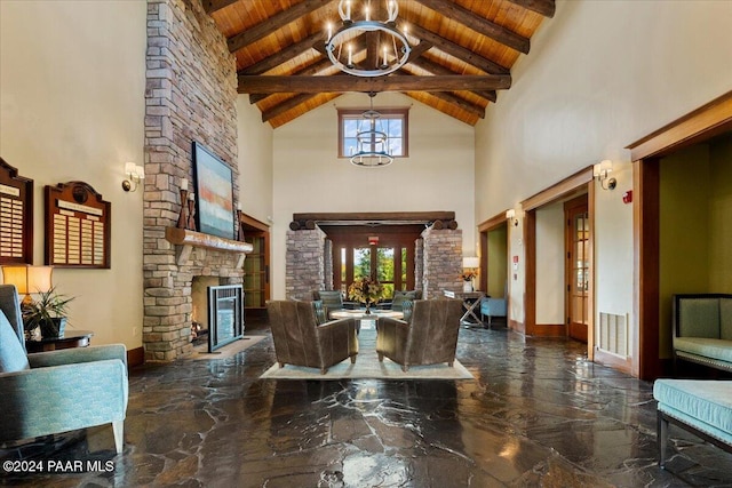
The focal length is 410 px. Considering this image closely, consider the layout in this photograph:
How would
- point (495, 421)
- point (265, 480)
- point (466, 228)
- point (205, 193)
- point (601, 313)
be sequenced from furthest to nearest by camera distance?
point (466, 228) → point (205, 193) → point (601, 313) → point (495, 421) → point (265, 480)

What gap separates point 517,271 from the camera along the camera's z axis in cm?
761

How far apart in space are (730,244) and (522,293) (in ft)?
11.2

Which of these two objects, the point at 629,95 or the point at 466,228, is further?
the point at 466,228

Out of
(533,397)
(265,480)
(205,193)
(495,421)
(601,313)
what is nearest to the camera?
(265,480)

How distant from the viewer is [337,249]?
13234 mm

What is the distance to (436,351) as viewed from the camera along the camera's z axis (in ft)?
14.5

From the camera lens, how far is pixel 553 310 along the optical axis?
275 inches

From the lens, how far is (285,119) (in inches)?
419

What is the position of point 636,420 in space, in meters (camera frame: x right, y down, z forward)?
(1.97, 1.29, 3.00)

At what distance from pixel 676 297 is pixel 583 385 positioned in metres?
1.24

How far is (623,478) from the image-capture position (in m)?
2.19

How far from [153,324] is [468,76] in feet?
22.7

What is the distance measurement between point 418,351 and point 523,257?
3716 mm

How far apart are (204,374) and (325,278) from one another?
297 inches

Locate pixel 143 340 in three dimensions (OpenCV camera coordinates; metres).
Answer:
(-2.67, 1.15, 4.94)

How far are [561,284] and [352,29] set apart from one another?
5.29 m

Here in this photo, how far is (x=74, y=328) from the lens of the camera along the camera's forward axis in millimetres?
3844

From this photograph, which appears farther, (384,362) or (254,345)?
(254,345)

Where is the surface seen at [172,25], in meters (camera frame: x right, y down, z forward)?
(-2.38, -2.69, 5.05)

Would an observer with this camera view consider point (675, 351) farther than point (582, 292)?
No

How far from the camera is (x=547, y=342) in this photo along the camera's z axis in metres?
6.32

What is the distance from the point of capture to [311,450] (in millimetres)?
2512
